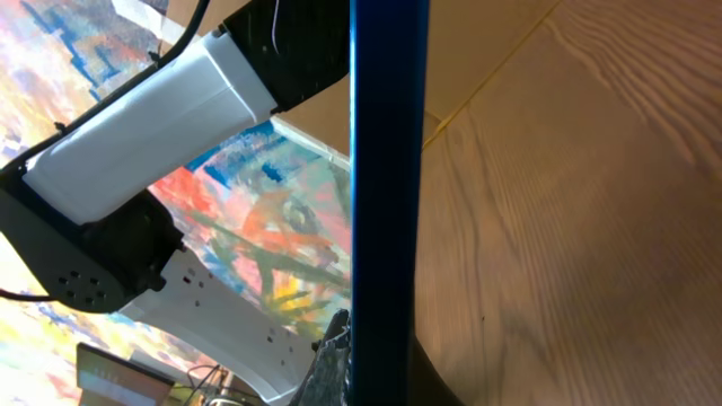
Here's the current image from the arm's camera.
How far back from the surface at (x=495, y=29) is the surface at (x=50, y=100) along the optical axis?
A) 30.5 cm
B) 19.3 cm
B
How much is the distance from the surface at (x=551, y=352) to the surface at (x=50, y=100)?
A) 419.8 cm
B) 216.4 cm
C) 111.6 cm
C
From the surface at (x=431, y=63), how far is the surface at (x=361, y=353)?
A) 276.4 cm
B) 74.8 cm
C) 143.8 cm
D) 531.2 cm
B
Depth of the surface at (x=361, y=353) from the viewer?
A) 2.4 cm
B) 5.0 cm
B
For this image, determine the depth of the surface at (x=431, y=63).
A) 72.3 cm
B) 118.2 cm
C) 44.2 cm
A
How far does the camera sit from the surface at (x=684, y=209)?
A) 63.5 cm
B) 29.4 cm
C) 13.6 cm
B
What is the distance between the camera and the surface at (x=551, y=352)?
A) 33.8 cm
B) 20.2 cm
A
